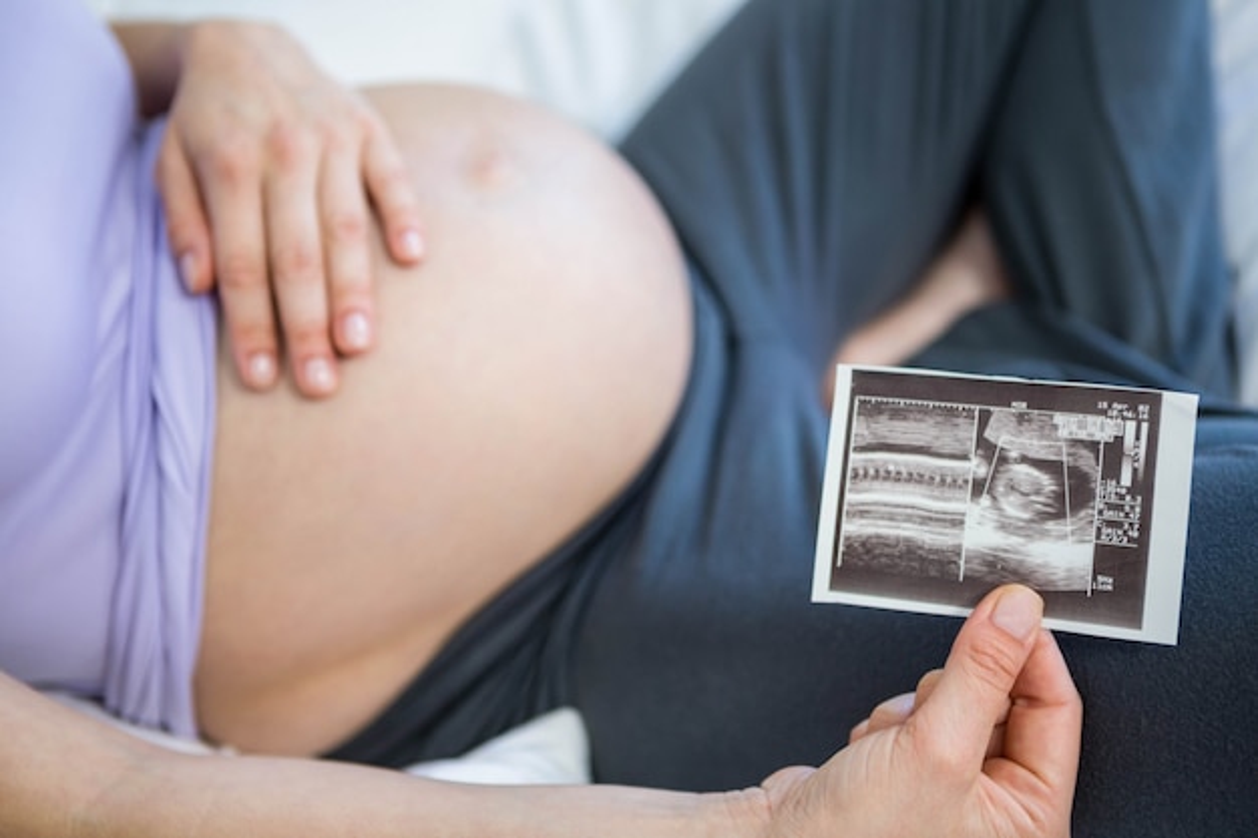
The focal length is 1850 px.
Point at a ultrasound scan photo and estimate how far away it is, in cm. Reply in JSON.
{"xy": [1007, 497], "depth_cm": 58.0}
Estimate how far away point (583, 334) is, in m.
0.767
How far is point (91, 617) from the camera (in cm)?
73.6
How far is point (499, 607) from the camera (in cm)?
77.1
